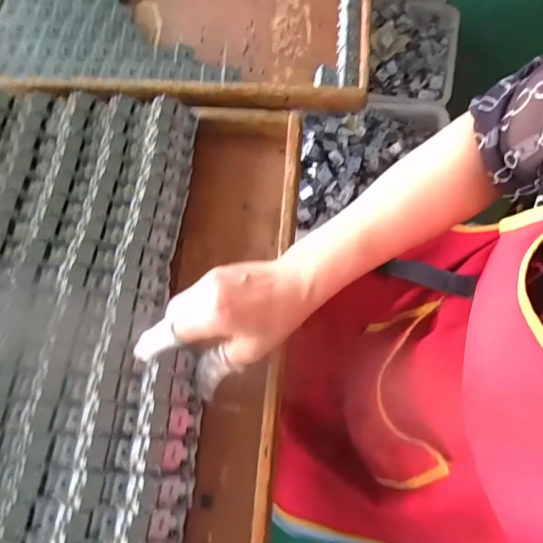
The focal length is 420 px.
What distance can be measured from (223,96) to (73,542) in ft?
1.437

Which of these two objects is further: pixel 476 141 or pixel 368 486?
pixel 368 486

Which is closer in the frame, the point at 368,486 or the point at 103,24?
the point at 368,486

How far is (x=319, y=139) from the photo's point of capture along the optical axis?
0.989 metres

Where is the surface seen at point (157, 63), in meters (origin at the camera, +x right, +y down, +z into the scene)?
(-0.139, -0.261, 0.532)

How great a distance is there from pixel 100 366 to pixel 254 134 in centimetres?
29.5

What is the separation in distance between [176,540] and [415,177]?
1.156ft

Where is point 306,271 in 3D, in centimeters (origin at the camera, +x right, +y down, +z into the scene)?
(3.2, -0.1, 37.4)

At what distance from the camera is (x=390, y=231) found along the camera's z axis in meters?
0.368

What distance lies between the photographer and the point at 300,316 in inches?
13.81

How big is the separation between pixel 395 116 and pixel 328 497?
883 millimetres

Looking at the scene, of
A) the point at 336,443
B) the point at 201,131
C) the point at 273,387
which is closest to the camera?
the point at 273,387

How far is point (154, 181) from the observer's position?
44.1 centimetres

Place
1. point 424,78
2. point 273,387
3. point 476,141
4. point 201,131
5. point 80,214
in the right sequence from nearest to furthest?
point 476,141 < point 273,387 < point 80,214 < point 201,131 < point 424,78

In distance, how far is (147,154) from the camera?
0.444m

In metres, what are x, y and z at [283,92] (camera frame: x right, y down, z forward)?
(0.015, -0.209, 0.482)

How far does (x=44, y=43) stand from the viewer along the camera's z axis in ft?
1.851

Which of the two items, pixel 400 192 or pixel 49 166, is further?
pixel 49 166

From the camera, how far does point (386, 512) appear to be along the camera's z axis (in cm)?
44.1

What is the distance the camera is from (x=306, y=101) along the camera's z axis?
0.484m

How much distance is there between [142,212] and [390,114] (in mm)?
833

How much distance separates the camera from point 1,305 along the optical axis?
42.6cm

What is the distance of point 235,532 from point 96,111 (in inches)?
16.87
